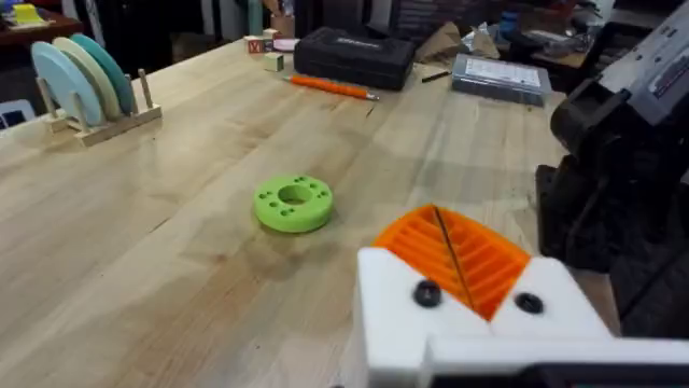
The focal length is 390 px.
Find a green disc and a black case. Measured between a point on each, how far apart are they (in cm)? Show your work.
Green disc: pixel (293, 198), depth: about 45.7 cm
Black case: pixel (336, 55), depth: about 77.3 cm
Offset in the image plane: about 28.5 cm
Depth offset = 77.3 - 45.7 = 31.6 cm
Distance = sqrt(offset in the image plane^2 + depth offset^2) = sqrt(28.5^2 + 31.6^2) = 42.6 cm
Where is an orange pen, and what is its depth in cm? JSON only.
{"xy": [314, 82], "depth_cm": 75.8}
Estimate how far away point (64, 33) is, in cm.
134.0
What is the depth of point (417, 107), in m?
0.73
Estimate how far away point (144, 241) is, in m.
0.39
